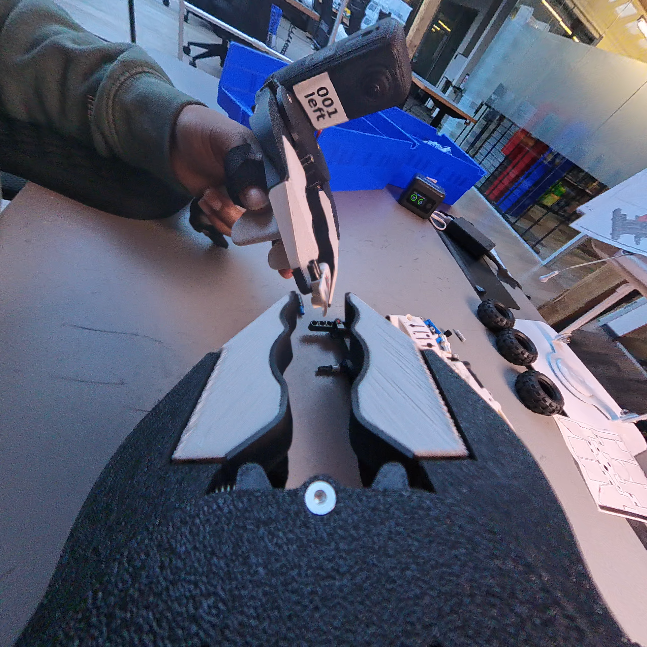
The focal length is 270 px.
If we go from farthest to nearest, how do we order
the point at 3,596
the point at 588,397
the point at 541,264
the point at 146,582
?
the point at 541,264 → the point at 588,397 → the point at 3,596 → the point at 146,582

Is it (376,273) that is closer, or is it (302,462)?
(302,462)

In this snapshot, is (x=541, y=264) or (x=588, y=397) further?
(x=541, y=264)

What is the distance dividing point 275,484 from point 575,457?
0.357 metres

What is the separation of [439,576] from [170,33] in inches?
167.32

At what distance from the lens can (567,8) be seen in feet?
12.063

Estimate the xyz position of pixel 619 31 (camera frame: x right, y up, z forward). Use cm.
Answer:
(348.2, 342.6, 318.9)

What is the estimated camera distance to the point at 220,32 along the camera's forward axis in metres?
2.425

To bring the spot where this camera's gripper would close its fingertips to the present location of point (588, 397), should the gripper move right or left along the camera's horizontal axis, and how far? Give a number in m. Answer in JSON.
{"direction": "right", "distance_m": 0.393}

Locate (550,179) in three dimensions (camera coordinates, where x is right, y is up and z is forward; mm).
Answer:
(3140, 1990, 3750)

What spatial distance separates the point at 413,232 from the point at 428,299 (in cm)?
19.3

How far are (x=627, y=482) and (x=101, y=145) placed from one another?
66.3 cm

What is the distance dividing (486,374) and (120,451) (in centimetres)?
37.9

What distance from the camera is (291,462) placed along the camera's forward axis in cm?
18.6

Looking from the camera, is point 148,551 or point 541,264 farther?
point 541,264

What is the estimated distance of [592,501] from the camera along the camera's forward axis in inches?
11.22

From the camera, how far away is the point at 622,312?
9.194 feet

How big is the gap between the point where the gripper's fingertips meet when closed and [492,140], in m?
6.030

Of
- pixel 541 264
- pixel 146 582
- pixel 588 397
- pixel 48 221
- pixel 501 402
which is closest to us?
pixel 146 582

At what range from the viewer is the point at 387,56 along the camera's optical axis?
0.173 m

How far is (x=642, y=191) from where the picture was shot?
0.361 m

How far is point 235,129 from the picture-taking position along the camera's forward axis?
0.198m

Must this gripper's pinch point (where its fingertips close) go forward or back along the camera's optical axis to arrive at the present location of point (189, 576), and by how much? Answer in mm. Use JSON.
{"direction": "back", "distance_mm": 110}

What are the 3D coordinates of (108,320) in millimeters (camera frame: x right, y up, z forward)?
(-152, 2, 191)

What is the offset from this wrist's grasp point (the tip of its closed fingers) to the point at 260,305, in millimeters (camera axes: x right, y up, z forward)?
(-60, 3, 105)

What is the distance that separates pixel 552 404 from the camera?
1.046 ft

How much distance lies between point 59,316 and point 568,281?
473.2cm
